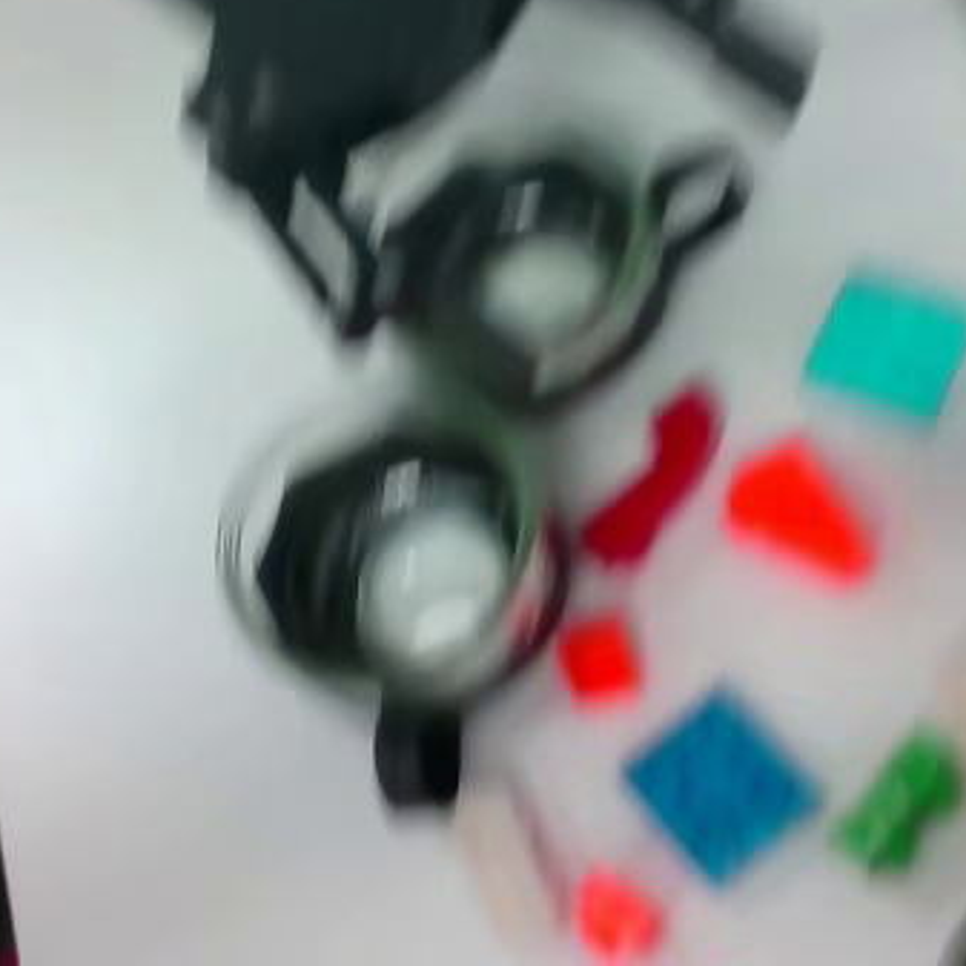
The teal block at (892,336) from the red block at (783,505), distance? In m, please.
Answer: 0.051 m.
What does the red block at (783,505) measure across? In m, please.
Answer: 0.021 m.
What's the depth to the teal block at (892,336)? In m, please.
Answer: 0.419 m.
Width across the teal block at (892,336), please. In m, please.
Answer: 0.033 m.
How far does the red block at (783,505) extend at its longest? In m, please.
Answer: 0.034 m.
What's the depth to the red block at (783,505)? In m, please.
Answer: 0.405 m.
